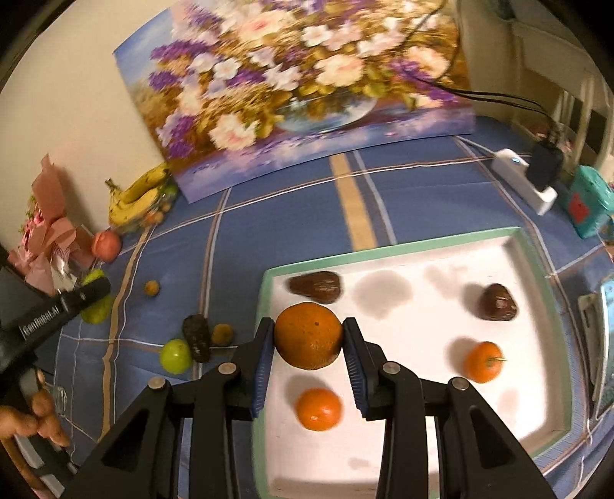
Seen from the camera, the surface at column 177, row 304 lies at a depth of 29.5 cm.
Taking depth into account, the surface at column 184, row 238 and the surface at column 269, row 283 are 22.3 cm apart.
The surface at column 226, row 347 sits 24.1 cm from the camera.
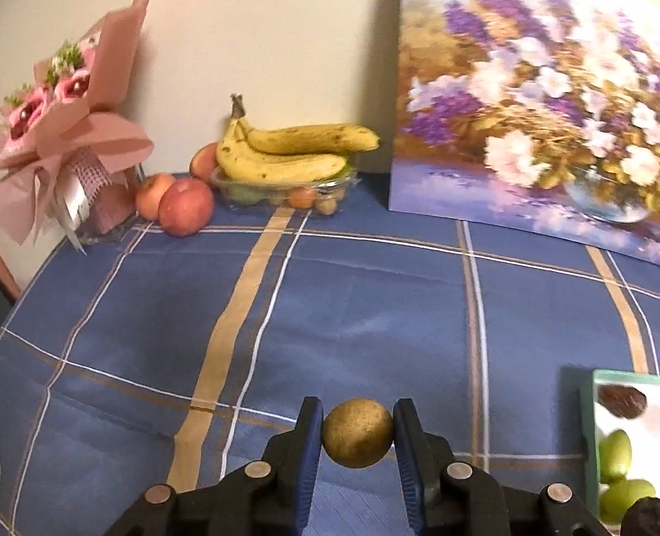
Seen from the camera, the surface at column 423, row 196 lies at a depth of 40.5 cm.
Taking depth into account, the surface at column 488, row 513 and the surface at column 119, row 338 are 35.5 cm apart.
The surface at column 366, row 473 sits 20.2 cm from the camera.
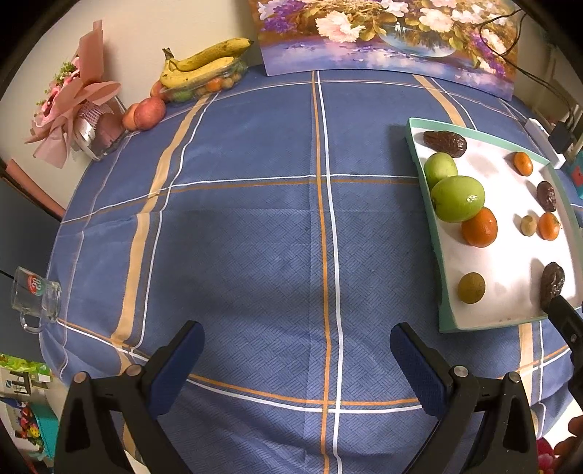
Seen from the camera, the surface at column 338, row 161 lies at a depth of 22.3 cm.
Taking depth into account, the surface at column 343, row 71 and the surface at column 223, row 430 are 54.6 cm apart.
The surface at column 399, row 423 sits 12.7 cm from the camera.
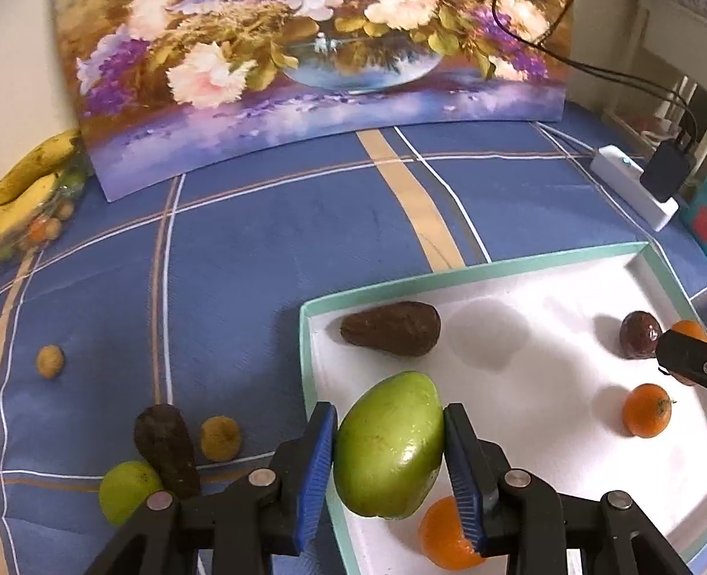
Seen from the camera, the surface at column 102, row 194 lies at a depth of 33.7 cm.
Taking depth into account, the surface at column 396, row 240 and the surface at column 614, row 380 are 18.8 cm apart.
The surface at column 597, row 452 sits 15.7 cm from the camera.
